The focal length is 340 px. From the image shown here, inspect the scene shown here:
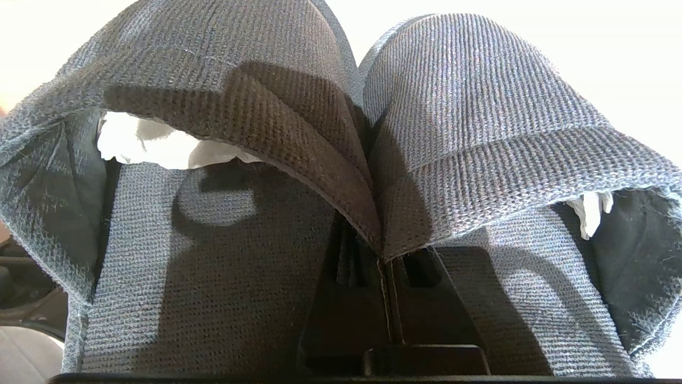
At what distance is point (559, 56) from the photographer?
1.233 feet

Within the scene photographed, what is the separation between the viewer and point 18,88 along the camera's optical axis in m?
0.40

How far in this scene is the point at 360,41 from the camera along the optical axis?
370 millimetres

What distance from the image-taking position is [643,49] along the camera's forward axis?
0.37 meters

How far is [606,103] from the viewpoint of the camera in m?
0.40

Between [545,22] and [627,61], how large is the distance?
0.11 meters

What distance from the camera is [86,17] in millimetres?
369

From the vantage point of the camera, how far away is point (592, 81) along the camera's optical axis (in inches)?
15.19

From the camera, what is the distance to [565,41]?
37.0 cm

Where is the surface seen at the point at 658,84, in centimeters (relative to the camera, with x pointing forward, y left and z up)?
(38.5, -35.5, 12.2)

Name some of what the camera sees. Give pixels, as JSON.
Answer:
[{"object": "slippers", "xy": [330, 107]}]

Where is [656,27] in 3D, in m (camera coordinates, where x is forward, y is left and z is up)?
(0.363, -0.332, 0.174)
